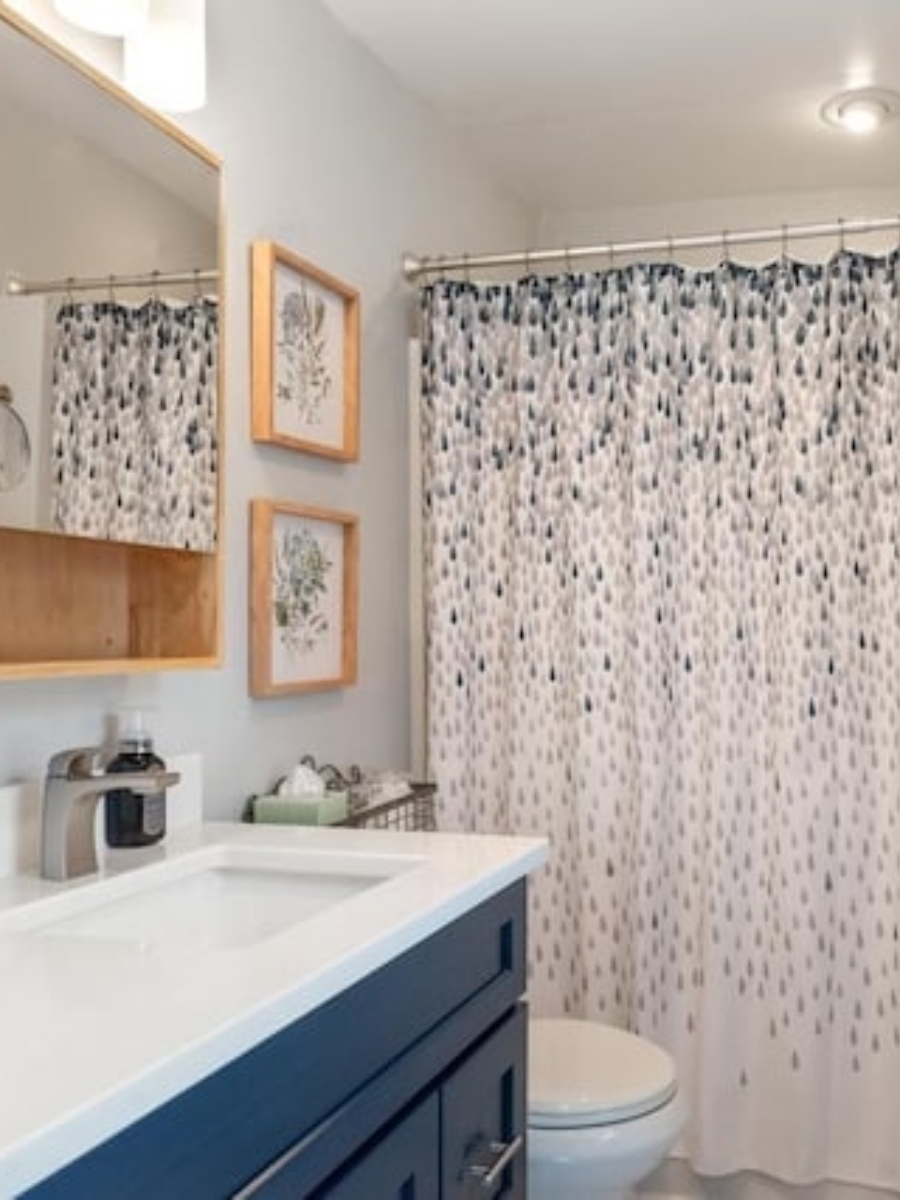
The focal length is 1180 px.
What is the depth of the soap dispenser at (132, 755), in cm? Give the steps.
Endpoints: (135, 711), (134, 848)
True size ≈ 18.1 cm
Apparent size = √((135 - 134)² + (848 - 711)²) = 137 px
Distance from the camera = focal length · true size / apparent size = 1180 · 18.1 / 137 = 155.9 cm
